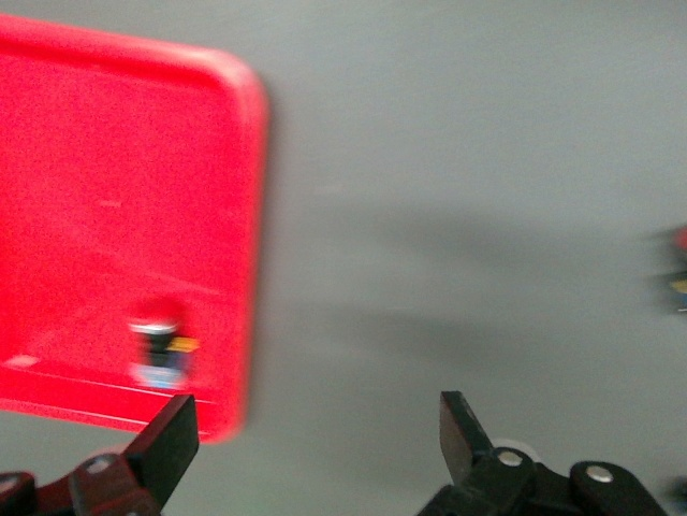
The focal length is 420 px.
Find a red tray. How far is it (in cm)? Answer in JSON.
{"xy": [97, 161], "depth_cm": 32.5}
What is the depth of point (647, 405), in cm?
37.4
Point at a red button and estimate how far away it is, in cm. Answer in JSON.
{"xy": [161, 346], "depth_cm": 35.8}
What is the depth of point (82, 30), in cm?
29.3
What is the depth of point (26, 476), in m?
0.101
